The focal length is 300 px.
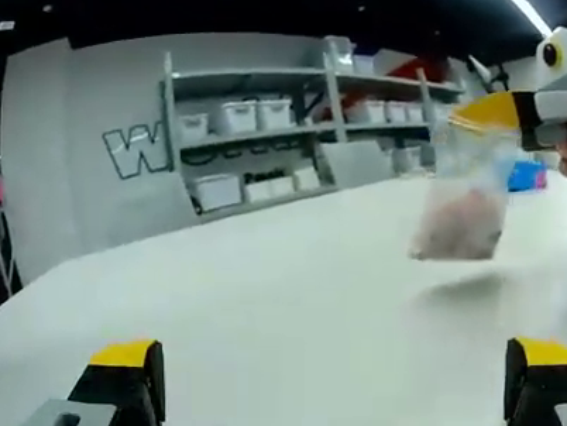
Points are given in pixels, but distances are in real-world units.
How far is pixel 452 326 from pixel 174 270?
0.48m

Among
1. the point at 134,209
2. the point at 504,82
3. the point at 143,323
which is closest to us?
the point at 143,323

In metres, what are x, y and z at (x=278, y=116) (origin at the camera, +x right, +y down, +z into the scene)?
(-0.062, -0.864, 2.594)

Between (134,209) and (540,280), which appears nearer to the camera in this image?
(540,280)

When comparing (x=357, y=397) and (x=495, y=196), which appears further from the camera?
(x=495, y=196)

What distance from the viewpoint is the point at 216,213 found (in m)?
2.40

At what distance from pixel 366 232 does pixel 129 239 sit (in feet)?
4.12

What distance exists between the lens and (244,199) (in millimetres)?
2647

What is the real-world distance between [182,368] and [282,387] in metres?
0.09

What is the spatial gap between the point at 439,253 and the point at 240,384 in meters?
0.16

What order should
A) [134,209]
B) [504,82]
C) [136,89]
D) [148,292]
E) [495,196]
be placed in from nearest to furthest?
[495,196], [148,292], [134,209], [504,82], [136,89]

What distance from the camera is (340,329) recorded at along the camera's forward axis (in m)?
0.22

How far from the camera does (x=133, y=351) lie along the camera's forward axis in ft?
0.28

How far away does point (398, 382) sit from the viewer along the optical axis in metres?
0.14

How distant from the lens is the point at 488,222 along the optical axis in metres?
0.17

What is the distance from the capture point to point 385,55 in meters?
4.10

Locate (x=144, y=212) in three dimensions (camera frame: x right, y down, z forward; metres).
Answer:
(-0.716, -0.005, 1.415)

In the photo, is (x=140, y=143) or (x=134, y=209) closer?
(x=134, y=209)

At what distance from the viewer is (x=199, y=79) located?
2.46 m

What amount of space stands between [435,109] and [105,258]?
460.8 centimetres

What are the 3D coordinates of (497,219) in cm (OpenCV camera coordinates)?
(14.7, 0.4, 16.8)

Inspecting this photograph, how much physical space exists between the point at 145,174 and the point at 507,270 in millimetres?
2956

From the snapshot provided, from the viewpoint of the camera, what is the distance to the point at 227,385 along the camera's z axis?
0.566ft
